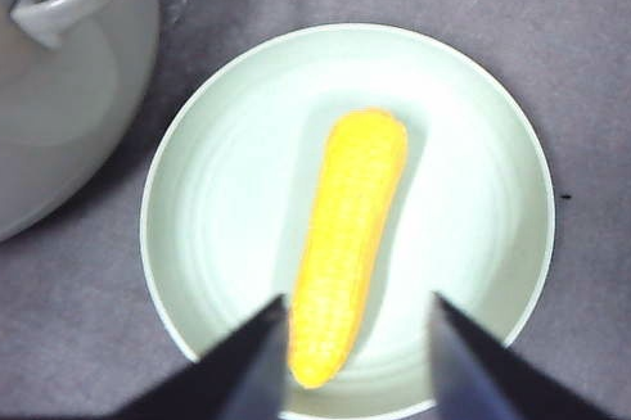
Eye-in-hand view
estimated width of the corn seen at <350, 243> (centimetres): 4
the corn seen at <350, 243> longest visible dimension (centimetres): 13
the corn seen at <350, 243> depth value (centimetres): 26
